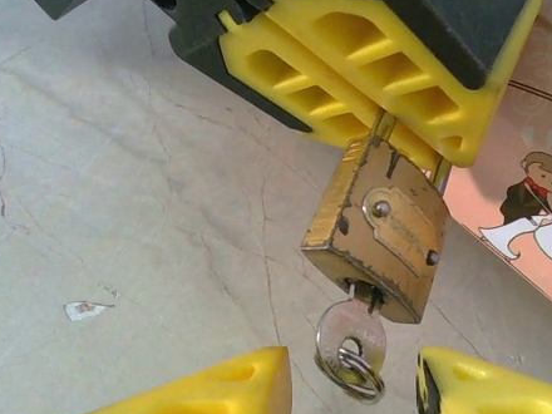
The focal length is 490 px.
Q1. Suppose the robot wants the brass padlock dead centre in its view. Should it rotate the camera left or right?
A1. right

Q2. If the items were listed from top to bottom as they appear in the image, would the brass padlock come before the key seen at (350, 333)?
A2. yes

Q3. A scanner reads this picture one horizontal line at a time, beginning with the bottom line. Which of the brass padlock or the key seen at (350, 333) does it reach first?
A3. the key

